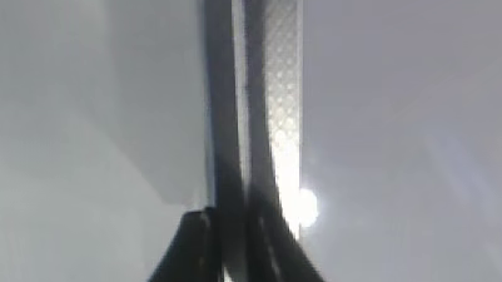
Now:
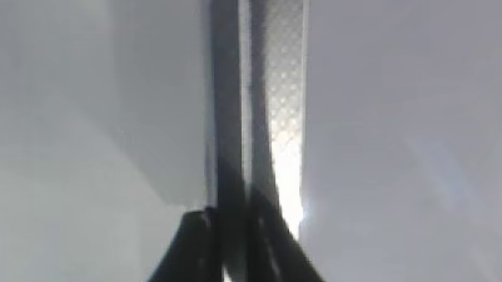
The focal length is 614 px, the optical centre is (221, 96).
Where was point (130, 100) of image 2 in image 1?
[138, 99]
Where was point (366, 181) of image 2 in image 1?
[376, 179]
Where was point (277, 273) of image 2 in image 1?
on the gripper
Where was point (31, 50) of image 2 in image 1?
[39, 50]
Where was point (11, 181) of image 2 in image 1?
[21, 180]
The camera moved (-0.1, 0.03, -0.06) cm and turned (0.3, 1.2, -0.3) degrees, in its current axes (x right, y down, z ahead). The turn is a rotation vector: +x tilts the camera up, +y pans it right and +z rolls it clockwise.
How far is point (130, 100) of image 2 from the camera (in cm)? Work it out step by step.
Same point in image 1: (138, 99)
Lens distortion: small
With the camera's turn undone = (138, 99) rotated by (-0.3, -1.2, 0.3) degrees = (125, 102)
Disparity in x = 125 - 130 = -5 px, too small to triangulate
Estimated depth ~ 11.8 cm
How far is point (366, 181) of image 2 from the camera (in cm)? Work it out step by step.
Same point in image 1: (376, 179)
Lens distortion: small
With the camera's turn undone = (376, 179) rotated by (-0.3, -1.2, 0.3) degrees = (362, 183)
Disparity in x = 362 - 366 = -4 px, too small to triangulate
Estimated depth ~ 12.5 cm
